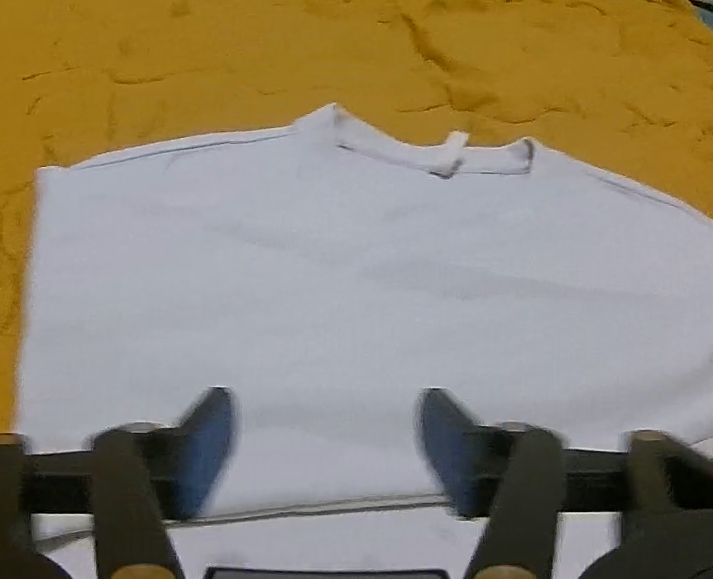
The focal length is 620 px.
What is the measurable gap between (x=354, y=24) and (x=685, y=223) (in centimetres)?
38.5

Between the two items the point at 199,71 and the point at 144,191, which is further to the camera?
the point at 199,71

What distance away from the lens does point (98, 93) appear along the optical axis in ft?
1.373

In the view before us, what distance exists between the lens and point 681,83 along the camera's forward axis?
2.212 feet

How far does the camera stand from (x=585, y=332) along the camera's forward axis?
1.090ft

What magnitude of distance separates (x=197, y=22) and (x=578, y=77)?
0.399 meters

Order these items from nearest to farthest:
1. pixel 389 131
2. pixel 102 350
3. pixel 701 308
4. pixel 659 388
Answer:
pixel 102 350, pixel 659 388, pixel 701 308, pixel 389 131

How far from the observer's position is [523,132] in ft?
1.606

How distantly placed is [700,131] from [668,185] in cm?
16.7

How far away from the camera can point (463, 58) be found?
22.25 inches

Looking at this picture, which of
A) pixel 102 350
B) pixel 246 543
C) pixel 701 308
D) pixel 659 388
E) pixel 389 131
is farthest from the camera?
pixel 389 131

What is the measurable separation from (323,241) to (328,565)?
0.607 feet

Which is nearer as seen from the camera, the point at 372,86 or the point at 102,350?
the point at 102,350

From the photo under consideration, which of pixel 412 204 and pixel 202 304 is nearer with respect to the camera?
pixel 202 304

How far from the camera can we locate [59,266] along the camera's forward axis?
0.947 feet

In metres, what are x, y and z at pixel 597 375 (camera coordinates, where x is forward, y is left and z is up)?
(0.310, -0.130, -0.048)

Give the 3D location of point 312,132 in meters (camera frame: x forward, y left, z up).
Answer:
(0.402, 0.029, 0.105)

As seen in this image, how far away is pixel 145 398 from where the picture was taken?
0.821ft

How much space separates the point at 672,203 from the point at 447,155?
0.195 m

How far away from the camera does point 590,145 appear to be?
0.497 metres

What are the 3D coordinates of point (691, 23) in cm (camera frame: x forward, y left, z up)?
(98.9, -66.8, 50.8)

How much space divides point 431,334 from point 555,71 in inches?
16.41

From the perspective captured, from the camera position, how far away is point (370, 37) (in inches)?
22.82
